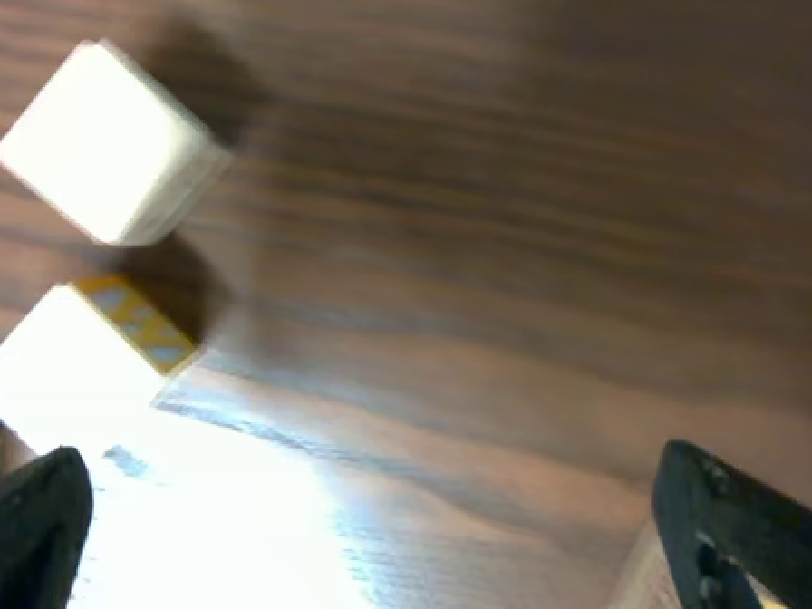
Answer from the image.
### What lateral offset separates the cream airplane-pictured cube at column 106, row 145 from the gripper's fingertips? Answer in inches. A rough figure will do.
2 inches to the left

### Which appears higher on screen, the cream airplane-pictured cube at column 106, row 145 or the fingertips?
the cream airplane-pictured cube at column 106, row 145

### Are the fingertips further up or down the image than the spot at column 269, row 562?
up

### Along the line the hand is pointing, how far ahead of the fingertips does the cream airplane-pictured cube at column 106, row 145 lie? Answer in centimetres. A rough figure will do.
4 centimetres

